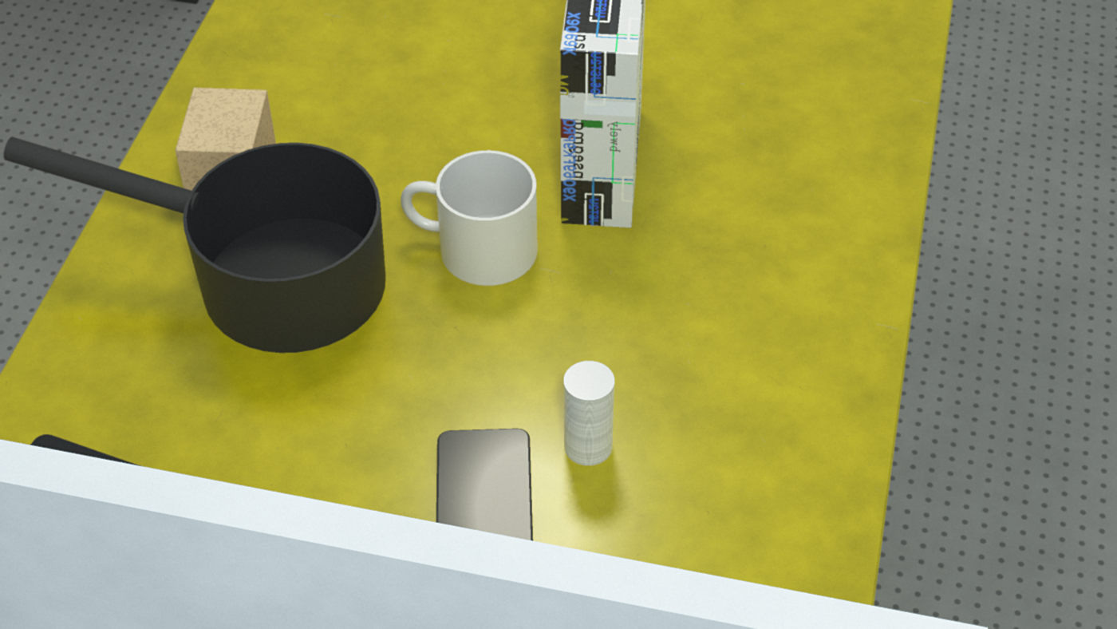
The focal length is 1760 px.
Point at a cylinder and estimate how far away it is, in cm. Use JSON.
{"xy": [588, 413], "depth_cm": 140.6}
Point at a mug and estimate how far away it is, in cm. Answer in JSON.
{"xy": [482, 196], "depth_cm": 162.8}
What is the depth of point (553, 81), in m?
1.779
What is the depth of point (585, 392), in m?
1.398
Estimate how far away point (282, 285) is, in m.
1.472
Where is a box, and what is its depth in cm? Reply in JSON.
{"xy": [600, 109], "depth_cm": 153.4}
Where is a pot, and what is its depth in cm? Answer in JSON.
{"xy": [265, 237], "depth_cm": 162.8}
